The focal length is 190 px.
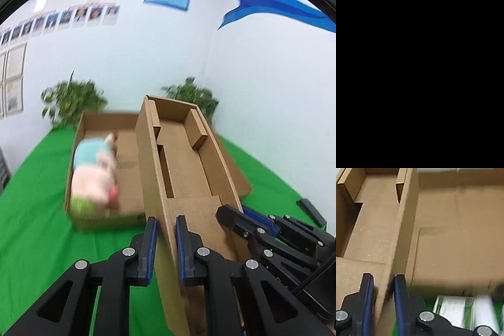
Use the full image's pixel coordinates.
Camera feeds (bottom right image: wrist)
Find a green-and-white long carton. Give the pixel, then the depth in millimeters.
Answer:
(446, 309), 267 millimeters

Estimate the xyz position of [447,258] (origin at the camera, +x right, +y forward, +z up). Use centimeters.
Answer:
(5.4, 36.7, -1.4)

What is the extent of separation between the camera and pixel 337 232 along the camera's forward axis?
17.0cm

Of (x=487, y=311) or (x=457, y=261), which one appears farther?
(x=457, y=261)

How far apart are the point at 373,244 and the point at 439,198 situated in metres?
0.368

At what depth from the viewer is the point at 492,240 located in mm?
382

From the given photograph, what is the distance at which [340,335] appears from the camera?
0.231 ft

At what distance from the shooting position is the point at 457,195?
49.3 cm

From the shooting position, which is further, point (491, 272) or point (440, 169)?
point (440, 169)

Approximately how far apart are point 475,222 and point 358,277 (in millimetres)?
343

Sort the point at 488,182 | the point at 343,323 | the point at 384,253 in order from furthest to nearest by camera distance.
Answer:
the point at 488,182, the point at 384,253, the point at 343,323

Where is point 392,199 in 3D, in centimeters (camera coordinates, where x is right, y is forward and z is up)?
(-2.8, 18.9, 5.4)

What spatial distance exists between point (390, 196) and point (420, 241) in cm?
21.8

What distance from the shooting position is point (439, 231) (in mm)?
418

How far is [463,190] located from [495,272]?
0.267 m

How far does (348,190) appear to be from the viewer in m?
0.178

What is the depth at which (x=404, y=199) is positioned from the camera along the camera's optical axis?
14.9cm

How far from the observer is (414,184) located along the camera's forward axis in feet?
0.591

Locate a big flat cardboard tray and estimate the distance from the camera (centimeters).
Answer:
[477,228], 41.0 centimeters
